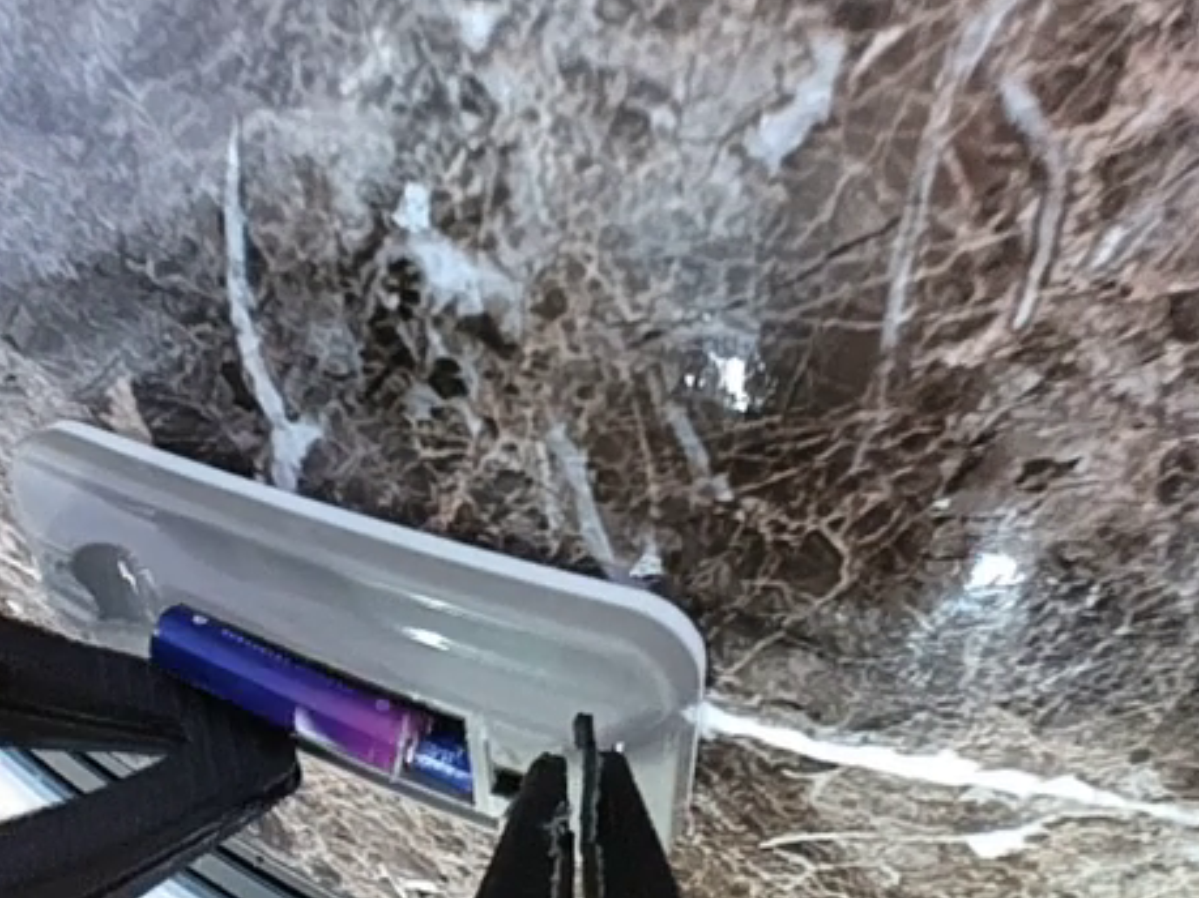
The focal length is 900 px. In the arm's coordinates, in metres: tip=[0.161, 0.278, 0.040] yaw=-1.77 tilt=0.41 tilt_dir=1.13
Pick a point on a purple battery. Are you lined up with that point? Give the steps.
Purple battery: at (333, 713)
Where the gripper would land: (604, 741)
Offset right in the image ~ -0.038 m
Offset up in the image ~ -0.006 m, after correcting for the viewing angle (in raw pixels, the point is above the landing spot)
Image right, in the arm's axes = (cos(yaw), sin(yaw)) = (cos(-1.77), sin(-1.77)) = (-0.198, -0.980)
Image up, in the arm's axes = (-sin(yaw), cos(yaw)) = (0.980, -0.198)
Move = offset right * image right + offset up * image up = -0.038 * (-0.198, -0.980) + (-0.006) * (0.980, -0.198) = (0.002, 0.038) m
Target = tip + move = (0.161, 0.278) + (0.002, 0.038) = (0.163, 0.316) m
Distance to move = sqrt(0.002**2 + 0.038**2) = 0.038 m
Lined up (within 0.02 m)? 0.038 >= 0.02, so no
